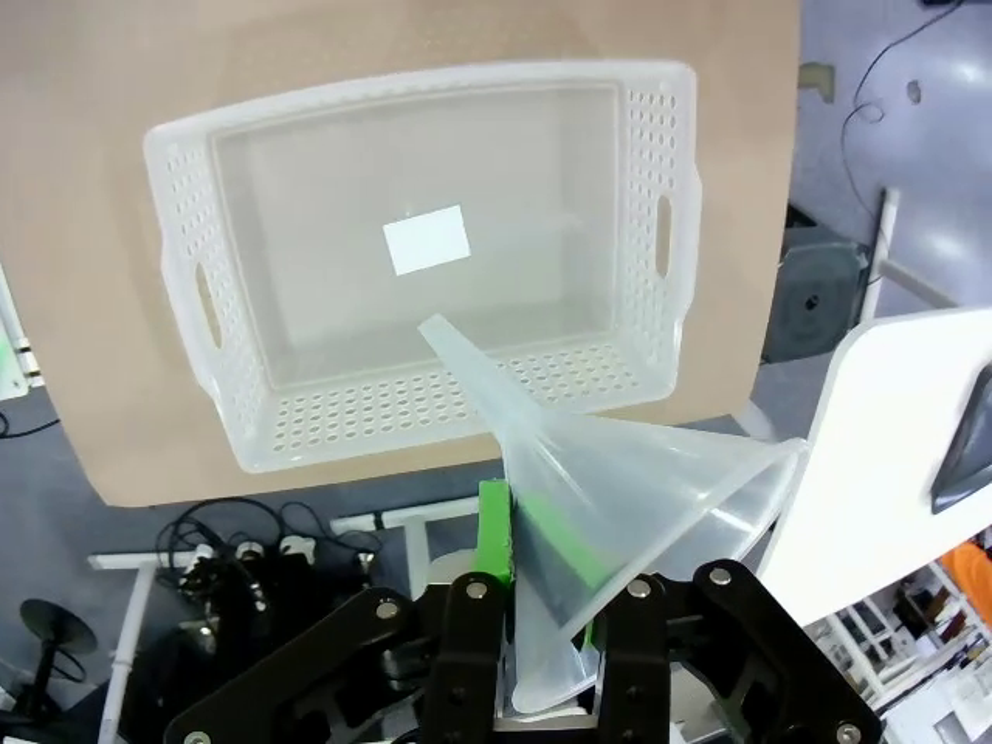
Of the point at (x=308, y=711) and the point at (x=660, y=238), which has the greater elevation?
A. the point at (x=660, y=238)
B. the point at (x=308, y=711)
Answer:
B. the point at (x=308, y=711)
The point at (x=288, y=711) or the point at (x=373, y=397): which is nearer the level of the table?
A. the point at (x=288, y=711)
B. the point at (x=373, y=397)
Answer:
B. the point at (x=373, y=397)
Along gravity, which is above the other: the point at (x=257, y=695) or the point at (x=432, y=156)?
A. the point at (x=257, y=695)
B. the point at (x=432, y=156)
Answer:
A. the point at (x=257, y=695)
